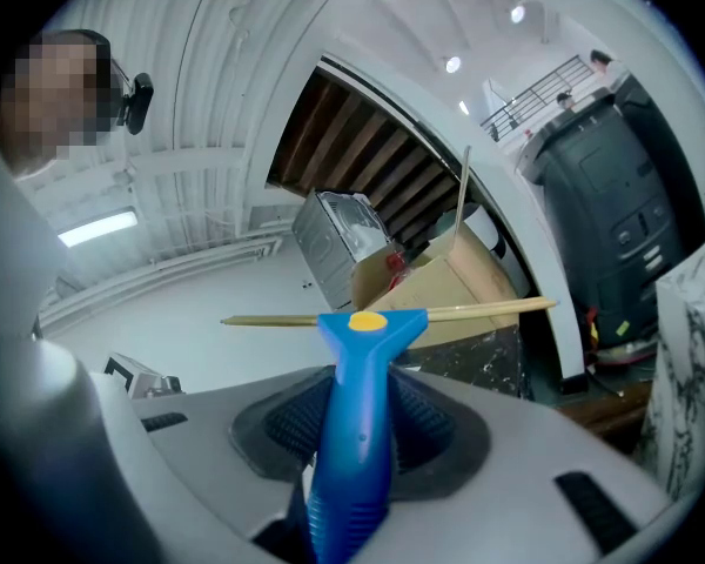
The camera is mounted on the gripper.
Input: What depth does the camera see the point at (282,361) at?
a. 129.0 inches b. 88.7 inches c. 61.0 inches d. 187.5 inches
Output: b
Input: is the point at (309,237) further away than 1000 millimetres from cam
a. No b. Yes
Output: b
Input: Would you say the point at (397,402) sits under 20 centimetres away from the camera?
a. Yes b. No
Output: a
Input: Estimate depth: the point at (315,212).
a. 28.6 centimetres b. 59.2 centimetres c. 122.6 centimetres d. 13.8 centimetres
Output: c
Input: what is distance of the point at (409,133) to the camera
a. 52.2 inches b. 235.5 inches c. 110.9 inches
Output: a
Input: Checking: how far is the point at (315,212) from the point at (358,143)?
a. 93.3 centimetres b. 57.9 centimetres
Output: a
